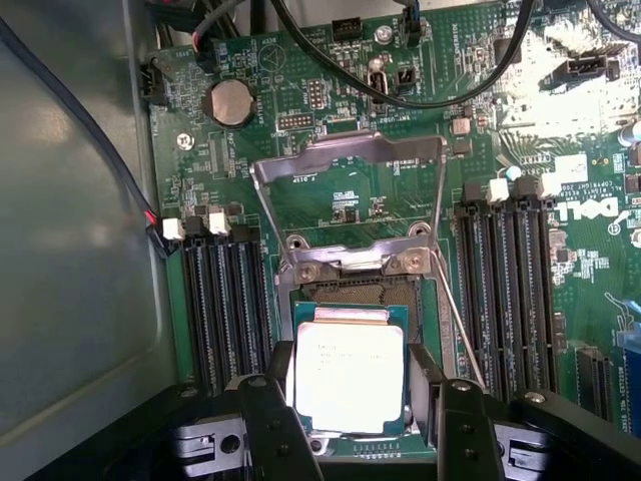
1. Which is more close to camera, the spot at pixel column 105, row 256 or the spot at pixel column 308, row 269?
spot at pixel column 105, row 256
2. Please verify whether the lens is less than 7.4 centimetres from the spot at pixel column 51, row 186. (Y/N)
N.
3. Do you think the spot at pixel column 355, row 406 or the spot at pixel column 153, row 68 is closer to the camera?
spot at pixel column 355, row 406
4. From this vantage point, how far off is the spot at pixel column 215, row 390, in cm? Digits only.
18.5
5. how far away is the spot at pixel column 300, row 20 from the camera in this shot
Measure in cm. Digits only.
18.8
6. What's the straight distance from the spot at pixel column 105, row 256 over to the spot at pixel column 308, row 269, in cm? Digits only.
8.0
